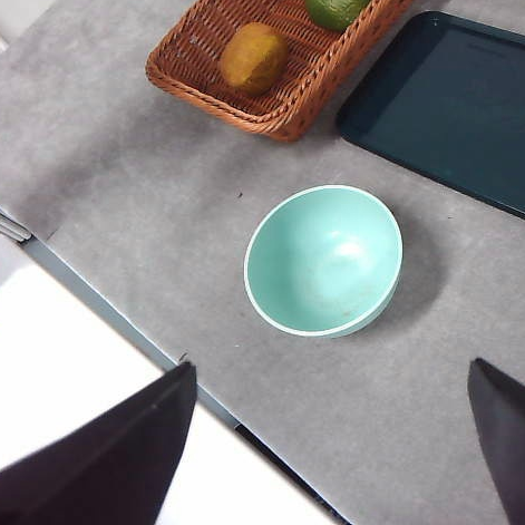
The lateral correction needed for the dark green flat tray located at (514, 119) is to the right.
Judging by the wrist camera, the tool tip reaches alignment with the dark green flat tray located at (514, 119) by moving up.
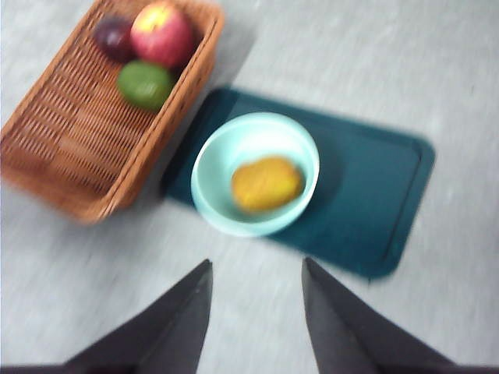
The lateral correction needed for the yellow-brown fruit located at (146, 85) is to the left.
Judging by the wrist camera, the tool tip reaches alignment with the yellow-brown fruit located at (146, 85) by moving up.
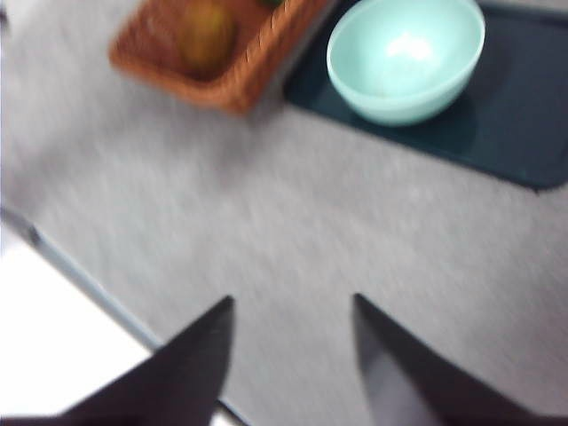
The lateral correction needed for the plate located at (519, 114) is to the right.
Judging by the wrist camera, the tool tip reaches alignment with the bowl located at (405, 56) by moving up.
